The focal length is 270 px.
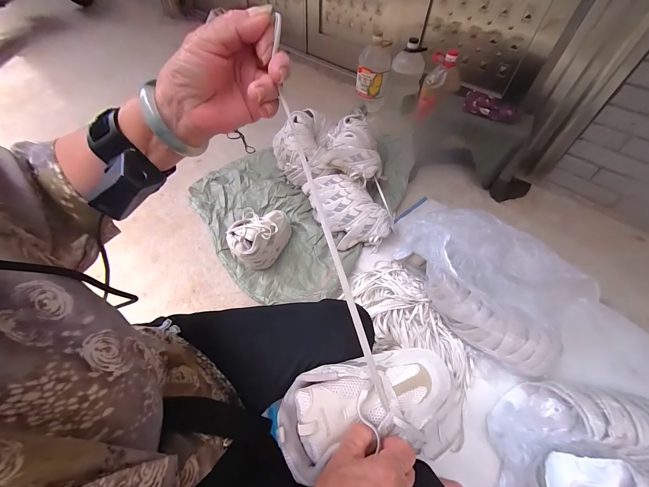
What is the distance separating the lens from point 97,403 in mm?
175

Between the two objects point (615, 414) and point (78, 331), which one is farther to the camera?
point (615, 414)

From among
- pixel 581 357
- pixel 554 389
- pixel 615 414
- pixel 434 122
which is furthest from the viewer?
pixel 434 122

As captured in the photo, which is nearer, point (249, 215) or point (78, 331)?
point (78, 331)

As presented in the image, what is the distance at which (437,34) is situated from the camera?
4.296ft

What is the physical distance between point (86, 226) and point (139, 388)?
183mm

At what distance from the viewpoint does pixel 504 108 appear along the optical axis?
1046 mm

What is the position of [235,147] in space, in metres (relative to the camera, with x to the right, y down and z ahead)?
(-0.440, -0.473, 1.352)

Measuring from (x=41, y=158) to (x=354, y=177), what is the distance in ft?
2.77

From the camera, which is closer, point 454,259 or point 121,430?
point 121,430

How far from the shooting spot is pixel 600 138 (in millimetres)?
1000

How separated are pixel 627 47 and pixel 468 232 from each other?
0.88 m

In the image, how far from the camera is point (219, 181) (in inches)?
43.45

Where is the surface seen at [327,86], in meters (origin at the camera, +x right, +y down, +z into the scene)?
(0.018, -1.005, 1.754)

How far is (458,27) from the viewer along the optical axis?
1247mm

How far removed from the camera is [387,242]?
3.214 ft

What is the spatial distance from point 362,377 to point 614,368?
94.9 centimetres

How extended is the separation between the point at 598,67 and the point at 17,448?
1.54 metres

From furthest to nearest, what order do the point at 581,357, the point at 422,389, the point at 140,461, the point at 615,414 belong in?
the point at 581,357 → the point at 615,414 → the point at 422,389 → the point at 140,461

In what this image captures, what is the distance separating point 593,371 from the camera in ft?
2.72

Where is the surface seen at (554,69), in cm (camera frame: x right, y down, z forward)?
(90.2, -67.9, 107.6)

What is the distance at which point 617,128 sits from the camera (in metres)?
0.96

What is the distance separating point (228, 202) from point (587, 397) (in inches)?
46.47
